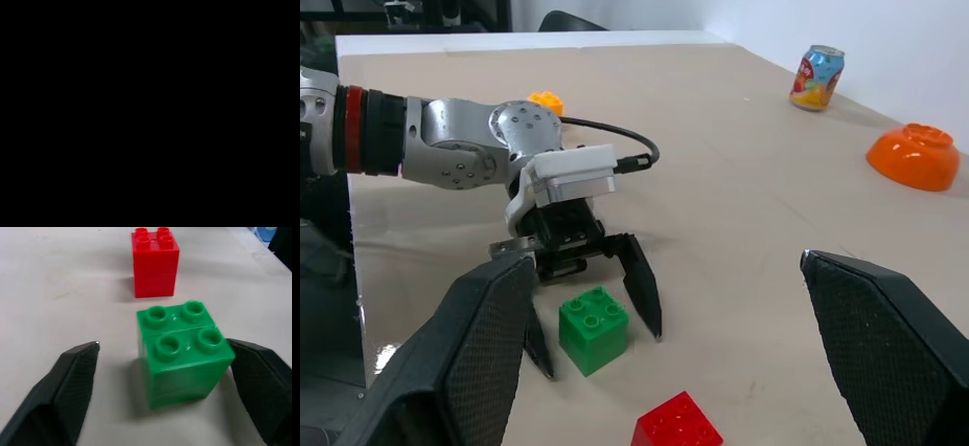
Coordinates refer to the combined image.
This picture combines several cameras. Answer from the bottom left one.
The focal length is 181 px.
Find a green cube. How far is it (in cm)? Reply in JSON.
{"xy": [182, 350], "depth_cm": 7.1}
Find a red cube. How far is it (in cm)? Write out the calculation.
Location: (155, 266)
Edges: (133, 262), (178, 260)
Span in the image = sqrt((178 - 133)^2 + (262 - 260)^2) = 45 px
Physical span ≈ 3.1 cm
Distance from the camera = focal length * physical span / span in the image = 181 * 3.1 / 45 = 12.5 cm
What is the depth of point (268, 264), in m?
0.176
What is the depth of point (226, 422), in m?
0.081
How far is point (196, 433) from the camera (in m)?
0.078
